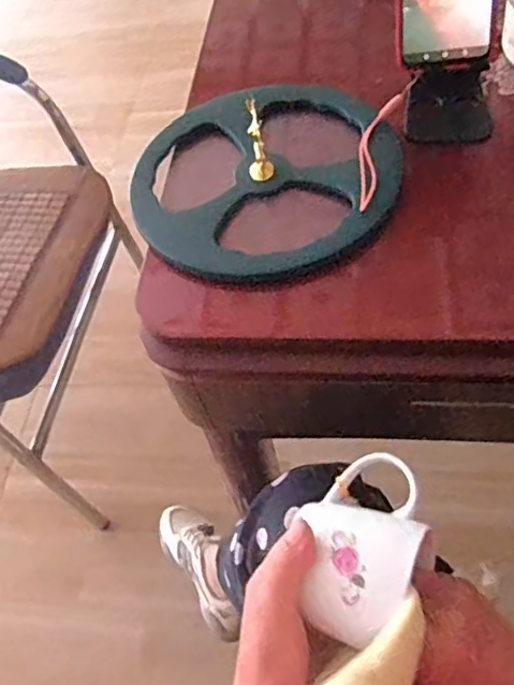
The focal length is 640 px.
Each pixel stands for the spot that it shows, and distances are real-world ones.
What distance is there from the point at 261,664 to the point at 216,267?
28.7cm

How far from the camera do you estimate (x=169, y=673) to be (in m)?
1.100

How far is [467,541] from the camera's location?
1136 millimetres

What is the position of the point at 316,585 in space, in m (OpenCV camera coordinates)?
(0.034, 0.141, 0.382)

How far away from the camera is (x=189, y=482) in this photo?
4.318 ft

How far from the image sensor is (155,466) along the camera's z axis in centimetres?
136.6

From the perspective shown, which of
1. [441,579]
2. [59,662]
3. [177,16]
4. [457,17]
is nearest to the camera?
[441,579]

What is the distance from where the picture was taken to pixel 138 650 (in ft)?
3.670

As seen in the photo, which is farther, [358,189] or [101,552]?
[101,552]

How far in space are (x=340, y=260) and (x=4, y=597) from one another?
992 mm

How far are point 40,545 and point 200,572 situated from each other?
44.2cm

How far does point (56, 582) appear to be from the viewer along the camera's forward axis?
1.188 metres

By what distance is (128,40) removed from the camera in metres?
2.194

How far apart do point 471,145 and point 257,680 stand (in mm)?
478

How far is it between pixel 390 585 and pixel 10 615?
101.6cm

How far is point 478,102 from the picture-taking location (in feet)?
1.927

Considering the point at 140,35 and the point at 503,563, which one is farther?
the point at 140,35

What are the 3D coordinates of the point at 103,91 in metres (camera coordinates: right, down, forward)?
(-0.518, -0.846, 2.091)

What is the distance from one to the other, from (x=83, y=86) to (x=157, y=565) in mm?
1665

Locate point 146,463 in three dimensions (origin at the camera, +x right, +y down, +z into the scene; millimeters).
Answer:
(-237, 255, 1369)

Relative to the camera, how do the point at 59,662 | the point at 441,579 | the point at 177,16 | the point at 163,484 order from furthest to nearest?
the point at 177,16, the point at 163,484, the point at 59,662, the point at 441,579

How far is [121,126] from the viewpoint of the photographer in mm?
1888
